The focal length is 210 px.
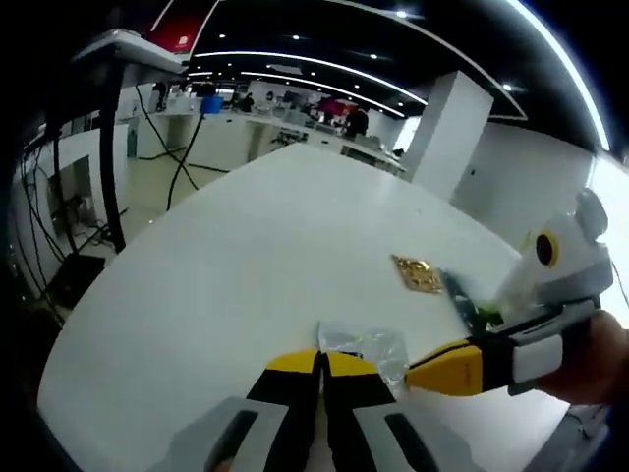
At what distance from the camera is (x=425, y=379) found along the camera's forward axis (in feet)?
0.32

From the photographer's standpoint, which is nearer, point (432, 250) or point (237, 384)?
point (237, 384)

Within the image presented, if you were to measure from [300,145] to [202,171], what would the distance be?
2017mm

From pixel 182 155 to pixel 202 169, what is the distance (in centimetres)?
74.7

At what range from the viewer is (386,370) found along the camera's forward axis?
119 millimetres

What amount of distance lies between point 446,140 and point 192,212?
9.424 feet

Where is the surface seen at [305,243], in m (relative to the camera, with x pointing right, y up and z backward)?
(-0.019, 0.012, -0.223)

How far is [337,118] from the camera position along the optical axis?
3656mm

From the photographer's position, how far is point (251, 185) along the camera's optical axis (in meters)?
0.31

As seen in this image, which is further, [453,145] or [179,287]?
[453,145]

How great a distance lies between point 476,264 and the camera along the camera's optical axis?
1.226 feet

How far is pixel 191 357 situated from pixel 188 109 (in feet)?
10.94

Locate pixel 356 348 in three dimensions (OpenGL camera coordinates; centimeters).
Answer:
(2.2, -6.3, -13.0)

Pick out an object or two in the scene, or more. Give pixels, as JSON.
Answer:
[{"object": "small clear plastic bottle", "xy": [366, 346]}]

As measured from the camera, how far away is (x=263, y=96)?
4020mm

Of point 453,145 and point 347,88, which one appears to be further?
point 347,88

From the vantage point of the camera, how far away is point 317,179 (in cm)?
44.1

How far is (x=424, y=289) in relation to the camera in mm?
221
